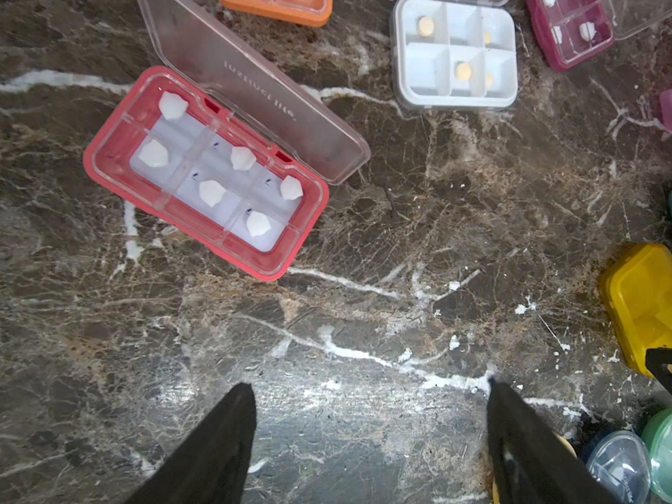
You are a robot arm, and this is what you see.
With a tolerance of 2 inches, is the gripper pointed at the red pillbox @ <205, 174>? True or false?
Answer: False
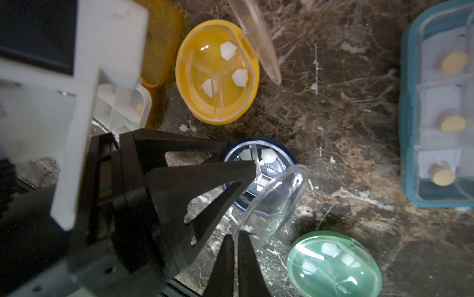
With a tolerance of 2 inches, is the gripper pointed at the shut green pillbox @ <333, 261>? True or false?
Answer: False
